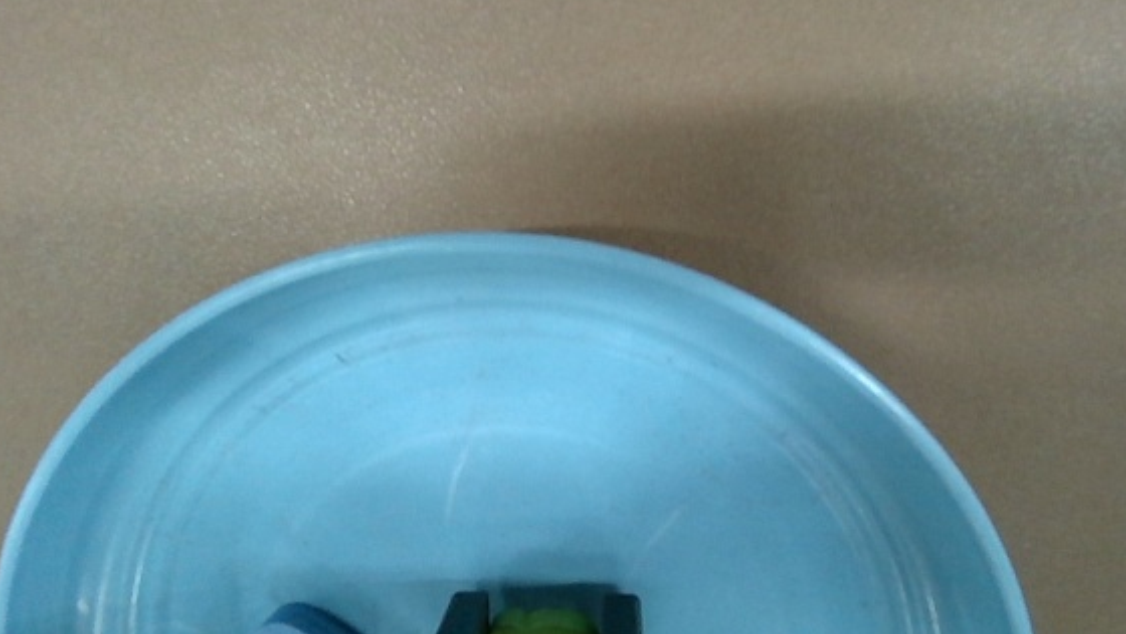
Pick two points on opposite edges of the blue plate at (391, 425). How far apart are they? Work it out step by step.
True size ≈ 17.3 cm
Edges: (16, 514), (999, 544)
Size in pixels = sqrt((999 - 16)^2 + (544 - 514)^2) = 983 px
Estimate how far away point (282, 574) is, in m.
0.166
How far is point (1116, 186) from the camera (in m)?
0.144
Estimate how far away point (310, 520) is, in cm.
16.2
